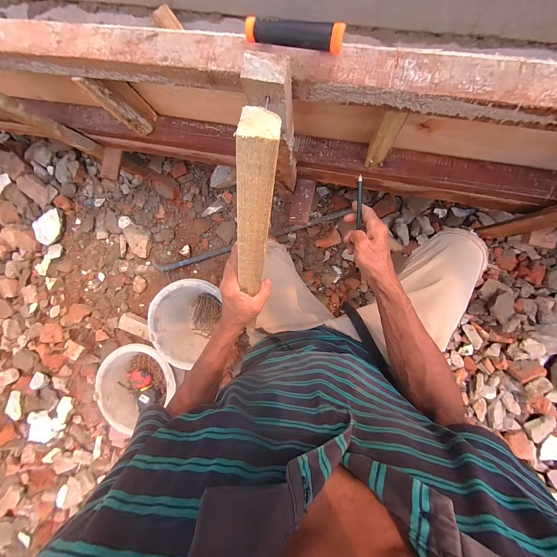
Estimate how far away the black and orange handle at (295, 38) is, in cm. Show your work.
Endpoints: (244, 32), (343, 38)
True size ~ 11.8 cm
Apparent size = sqrt((343 - 244)**2 + (38 - 32)**2) = 99 px
Focal length ~ 240 px
Depth = focal length * true size / apparent size = 240 * 11.8 / 99 = 28.6 cm
